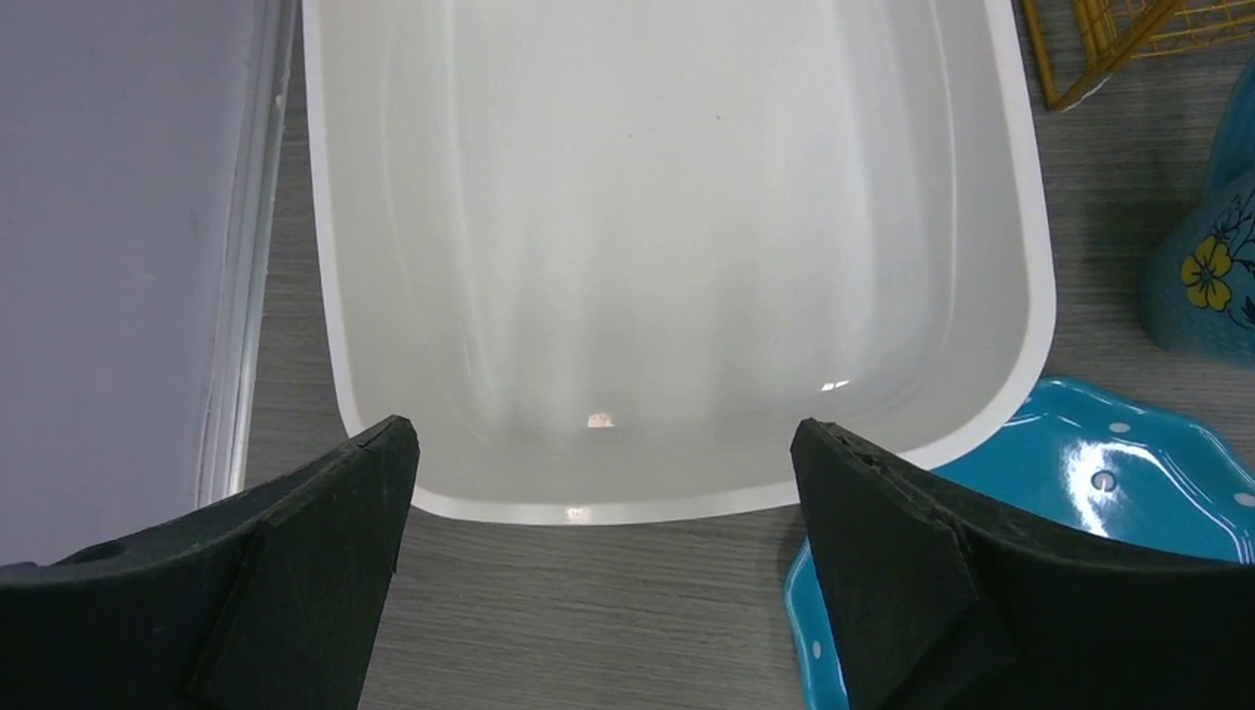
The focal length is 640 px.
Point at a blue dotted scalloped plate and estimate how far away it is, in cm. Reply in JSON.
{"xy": [1100, 462], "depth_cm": 26.3}
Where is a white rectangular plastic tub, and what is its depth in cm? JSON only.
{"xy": [681, 207], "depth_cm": 31.8}
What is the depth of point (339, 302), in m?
0.265
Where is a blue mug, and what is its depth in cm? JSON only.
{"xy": [1196, 280], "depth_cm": 21.7}
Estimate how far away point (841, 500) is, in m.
0.121
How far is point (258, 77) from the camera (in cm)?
41.4
